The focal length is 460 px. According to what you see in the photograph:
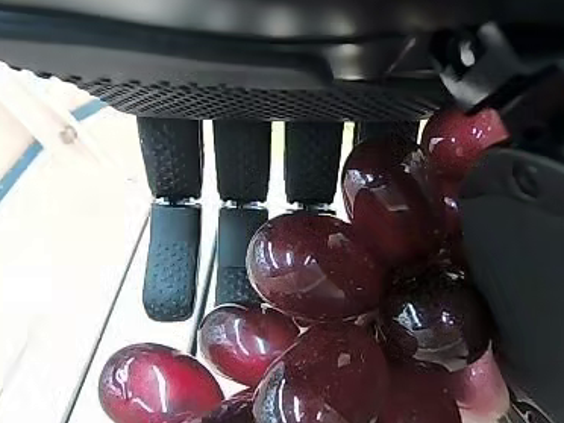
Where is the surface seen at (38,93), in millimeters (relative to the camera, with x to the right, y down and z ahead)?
(-174, -84, 338)

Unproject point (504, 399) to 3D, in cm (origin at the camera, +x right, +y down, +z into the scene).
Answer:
(4.1, 3.5, 8.3)

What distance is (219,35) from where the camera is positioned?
0.058 metres

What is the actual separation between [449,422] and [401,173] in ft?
0.155

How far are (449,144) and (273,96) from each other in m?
0.035

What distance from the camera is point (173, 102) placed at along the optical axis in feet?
0.280

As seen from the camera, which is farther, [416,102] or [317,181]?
[317,181]

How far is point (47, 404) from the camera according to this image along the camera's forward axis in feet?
0.753

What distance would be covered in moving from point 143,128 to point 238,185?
0.103ft

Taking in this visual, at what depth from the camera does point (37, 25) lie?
58mm

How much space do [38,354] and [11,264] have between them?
63 millimetres

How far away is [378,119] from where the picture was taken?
97mm

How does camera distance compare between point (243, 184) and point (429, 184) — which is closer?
point (429, 184)

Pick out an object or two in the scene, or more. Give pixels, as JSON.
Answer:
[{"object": "red grapes", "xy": [323, 393]}]

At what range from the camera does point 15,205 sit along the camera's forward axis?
1.008 ft

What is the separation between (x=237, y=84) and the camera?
0.227 ft

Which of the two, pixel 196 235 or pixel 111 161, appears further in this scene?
pixel 111 161

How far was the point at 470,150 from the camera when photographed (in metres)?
0.088
